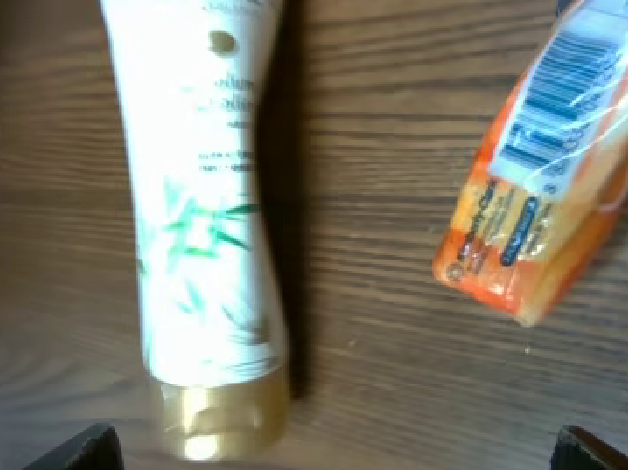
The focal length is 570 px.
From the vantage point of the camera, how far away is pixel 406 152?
0.583 feet

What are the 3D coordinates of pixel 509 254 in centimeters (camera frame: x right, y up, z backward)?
(3.7, -0.4, -10.6)

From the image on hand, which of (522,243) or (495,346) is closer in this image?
(522,243)

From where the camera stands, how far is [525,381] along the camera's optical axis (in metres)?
0.162

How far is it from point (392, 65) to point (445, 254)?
0.085m

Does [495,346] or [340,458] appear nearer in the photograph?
[495,346]

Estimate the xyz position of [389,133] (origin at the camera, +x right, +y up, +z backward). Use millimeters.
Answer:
(24, 32, -181)

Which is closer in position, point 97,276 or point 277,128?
point 277,128

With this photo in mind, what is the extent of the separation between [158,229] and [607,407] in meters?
0.141

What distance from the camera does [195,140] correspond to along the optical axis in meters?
0.169

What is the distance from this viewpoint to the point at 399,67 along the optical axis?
17.6cm

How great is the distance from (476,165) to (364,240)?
0.268 ft

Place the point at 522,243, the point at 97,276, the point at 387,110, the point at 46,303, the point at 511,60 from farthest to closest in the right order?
the point at 46,303 > the point at 97,276 > the point at 387,110 > the point at 511,60 > the point at 522,243

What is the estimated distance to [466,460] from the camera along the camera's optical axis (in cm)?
17.6

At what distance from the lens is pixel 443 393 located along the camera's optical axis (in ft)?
0.585

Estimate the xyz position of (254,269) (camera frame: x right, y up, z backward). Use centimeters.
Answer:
(-1.8, -1.1, -17.4)

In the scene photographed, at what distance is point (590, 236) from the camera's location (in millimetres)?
105

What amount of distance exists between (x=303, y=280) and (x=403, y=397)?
0.054 m

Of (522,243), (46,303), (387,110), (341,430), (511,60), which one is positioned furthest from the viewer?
(46,303)

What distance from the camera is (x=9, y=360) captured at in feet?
1.131

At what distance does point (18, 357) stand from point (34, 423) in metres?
0.040

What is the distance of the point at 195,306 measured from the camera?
0.176 metres

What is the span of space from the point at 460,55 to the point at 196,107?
0.257 feet
